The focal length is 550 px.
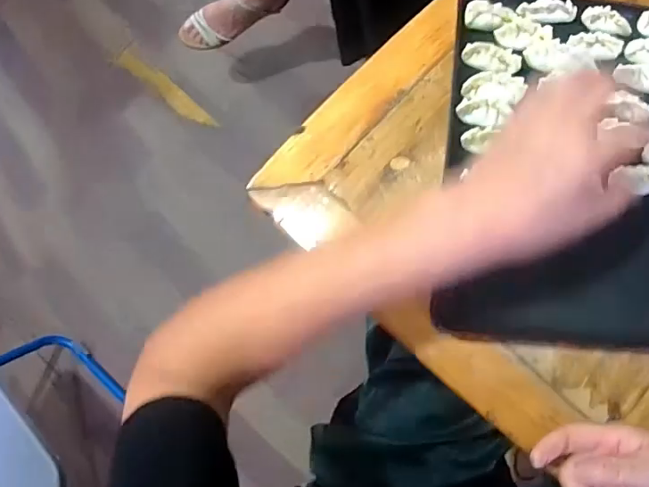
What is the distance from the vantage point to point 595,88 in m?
0.291

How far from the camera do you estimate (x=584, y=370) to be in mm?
389

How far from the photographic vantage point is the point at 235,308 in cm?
33.8

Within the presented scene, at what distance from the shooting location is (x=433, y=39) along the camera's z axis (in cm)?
47.3

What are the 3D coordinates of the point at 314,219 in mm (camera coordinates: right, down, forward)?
(-9, -20, 456)

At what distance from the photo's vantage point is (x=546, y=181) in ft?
0.969

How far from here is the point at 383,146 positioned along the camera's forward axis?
0.461 m

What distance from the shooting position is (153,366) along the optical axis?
34.1cm

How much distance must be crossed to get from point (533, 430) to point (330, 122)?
31.0 cm

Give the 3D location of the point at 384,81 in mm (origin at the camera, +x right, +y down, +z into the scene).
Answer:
(50, -145, 476)

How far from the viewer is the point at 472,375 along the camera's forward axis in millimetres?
411

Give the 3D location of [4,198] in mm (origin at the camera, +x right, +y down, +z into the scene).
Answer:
(-839, -124, 1244)

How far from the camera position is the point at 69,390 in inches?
46.93
